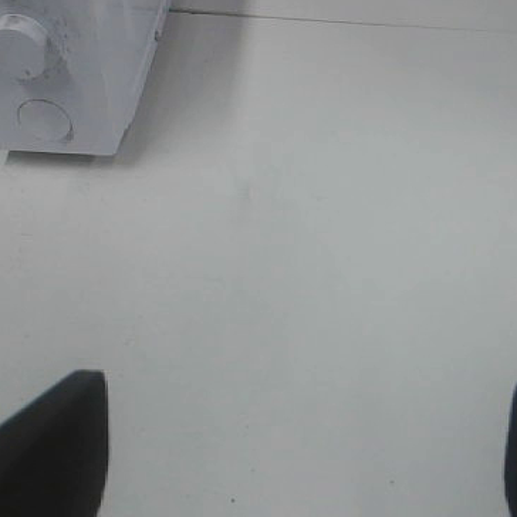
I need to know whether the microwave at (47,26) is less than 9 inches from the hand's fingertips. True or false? False.
